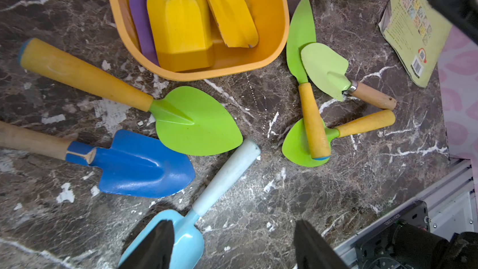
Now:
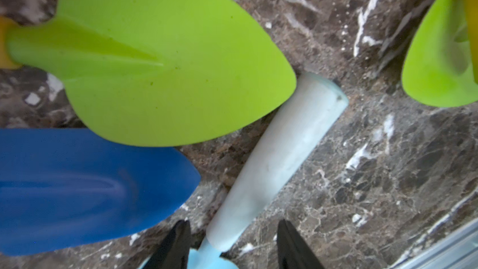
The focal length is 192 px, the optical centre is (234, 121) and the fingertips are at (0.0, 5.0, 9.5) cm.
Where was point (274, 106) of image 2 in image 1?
[233, 147]
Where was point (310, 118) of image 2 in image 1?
[246, 153]
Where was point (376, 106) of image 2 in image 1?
[277, 162]
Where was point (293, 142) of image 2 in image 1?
[239, 162]
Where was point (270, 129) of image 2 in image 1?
[230, 157]
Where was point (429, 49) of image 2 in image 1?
[295, 141]
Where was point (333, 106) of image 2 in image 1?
[254, 150]
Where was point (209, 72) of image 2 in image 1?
[211, 129]
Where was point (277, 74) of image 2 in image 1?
[236, 135]
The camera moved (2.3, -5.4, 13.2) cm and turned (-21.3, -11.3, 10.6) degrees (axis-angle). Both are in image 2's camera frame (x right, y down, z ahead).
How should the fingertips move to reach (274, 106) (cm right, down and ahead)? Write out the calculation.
Same point in image 1: (233, 147)
Lens distortion: small, but non-square pixels can throw off triangulation
Depth by eye ≈ 9.2 cm
Right of the camera = (x − centre x) × depth ÷ focal length = (274 − 234) × 9.2 ÷ 192 = 1.9 cm
Down from the camera = (y − centre y) × depth ÷ focal length = (106 − 121) × 9.2 ÷ 192 = -0.7 cm
From the fingertips = (right, down, depth) − fingertips = (1.9, -0.7, 9.2) − (0.0, 5.0, 9.5) = (1.9, -5.7, -0.3) cm
Between the fingers? no
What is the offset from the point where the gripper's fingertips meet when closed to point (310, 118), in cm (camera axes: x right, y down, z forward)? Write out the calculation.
Same point in image 1: (246, 153)
Lens distortion: small, but non-square pixels can throw off triangulation
Depth by eye ≈ 8.7 cm
Right of the camera = (x − centre x) × depth ÷ focal length = (310 − 234) × 8.7 ÷ 192 = 3.4 cm
Down from the camera = (y − centre y) × depth ÷ focal length = (118 − 121) × 8.7 ÷ 192 = -0.1 cm
From the fingertips = (right, down, depth) − fingertips = (3.4, -0.1, 8.7) − (0.0, 5.0, 9.5) = (3.4, -5.1, -0.8) cm
Between the fingers? no
